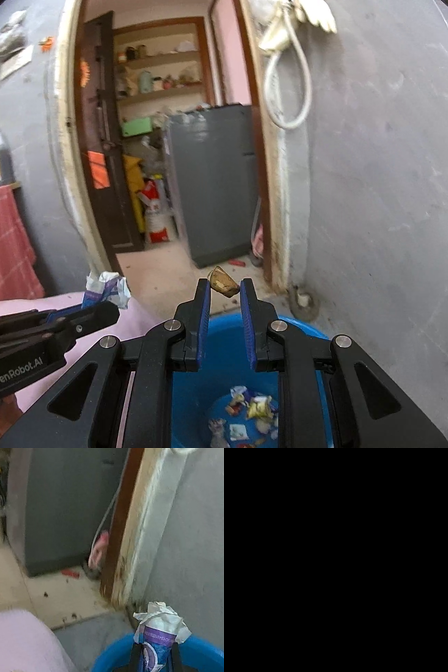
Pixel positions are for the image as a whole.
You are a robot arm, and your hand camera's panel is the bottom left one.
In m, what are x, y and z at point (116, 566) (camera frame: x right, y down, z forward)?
(0.019, 0.026, 0.924)

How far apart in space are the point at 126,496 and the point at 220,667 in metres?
0.68

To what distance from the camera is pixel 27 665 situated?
0.16 metres

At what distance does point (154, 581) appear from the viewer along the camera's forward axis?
3.082 feet

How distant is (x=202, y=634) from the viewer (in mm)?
726

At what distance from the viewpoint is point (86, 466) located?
0.96 metres

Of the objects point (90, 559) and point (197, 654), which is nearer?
point (197, 654)

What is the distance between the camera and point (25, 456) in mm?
843

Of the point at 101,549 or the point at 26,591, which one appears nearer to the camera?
the point at 26,591

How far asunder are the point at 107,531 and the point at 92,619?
0.49m

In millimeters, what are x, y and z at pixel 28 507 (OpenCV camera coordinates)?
(-380, -240, 906)

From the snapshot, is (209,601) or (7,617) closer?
(7,617)

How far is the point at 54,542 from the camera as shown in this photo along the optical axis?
1078 mm

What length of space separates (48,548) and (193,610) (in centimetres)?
74.8

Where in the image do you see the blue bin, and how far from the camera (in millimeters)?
[222,667], 303 millimeters

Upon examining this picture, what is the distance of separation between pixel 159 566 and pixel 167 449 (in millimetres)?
483

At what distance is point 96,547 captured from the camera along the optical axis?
3.861 feet

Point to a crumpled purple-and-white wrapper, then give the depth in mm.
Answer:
(160, 630), 100 mm

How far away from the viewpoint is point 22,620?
0.22 metres
